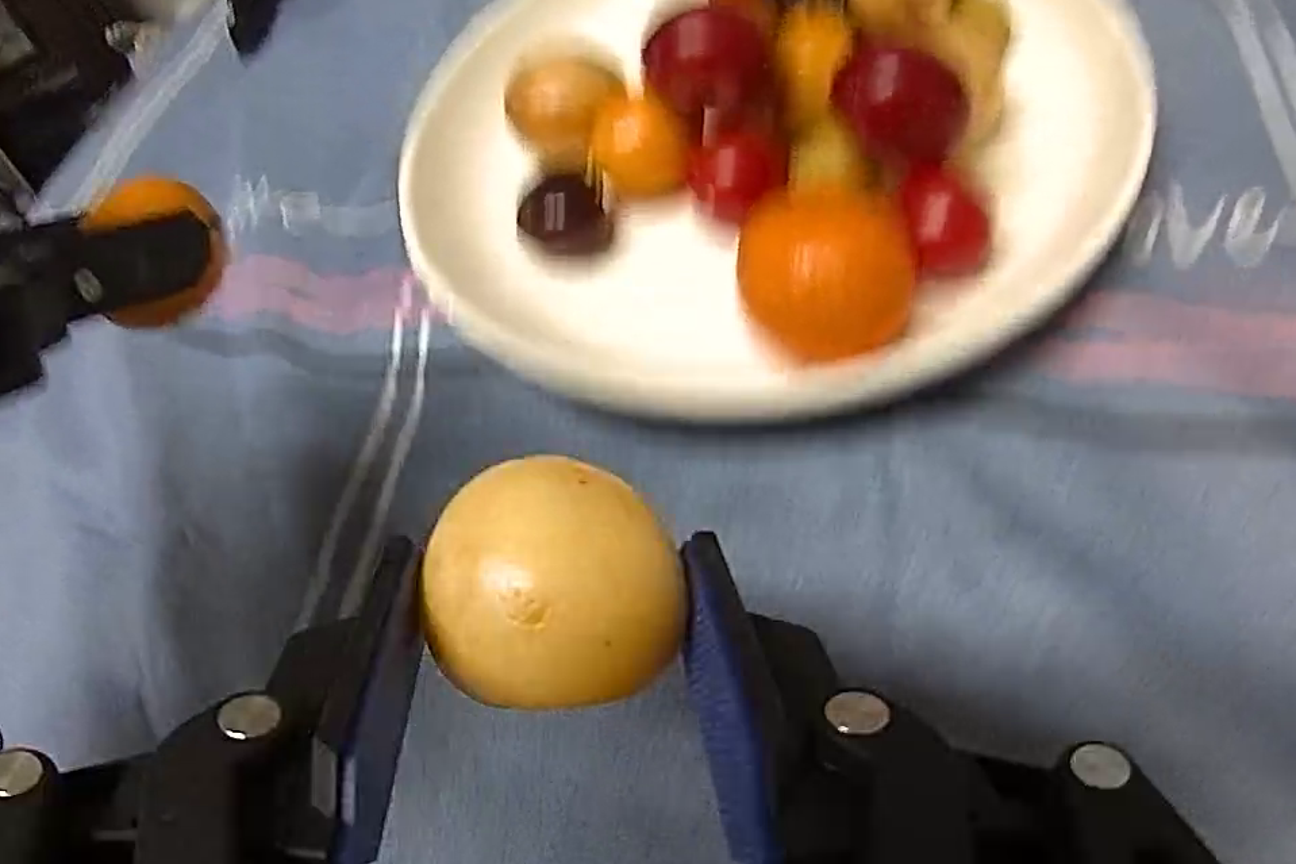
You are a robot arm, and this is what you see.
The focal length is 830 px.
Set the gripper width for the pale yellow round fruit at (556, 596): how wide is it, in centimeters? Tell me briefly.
The pale yellow round fruit at (556, 596) measures 3.6 cm across.
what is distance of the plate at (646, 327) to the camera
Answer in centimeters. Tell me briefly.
The depth of the plate at (646, 327) is 24.3 cm.
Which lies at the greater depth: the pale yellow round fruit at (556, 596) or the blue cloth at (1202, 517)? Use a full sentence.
Between the pale yellow round fruit at (556, 596) and the blue cloth at (1202, 517), the greater distance from the camera belongs to the blue cloth.
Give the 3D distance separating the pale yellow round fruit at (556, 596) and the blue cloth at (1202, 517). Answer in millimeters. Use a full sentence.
The blue cloth at (1202, 517) lies at a distance from the pale yellow round fruit at (556, 596) of about 160 mm.
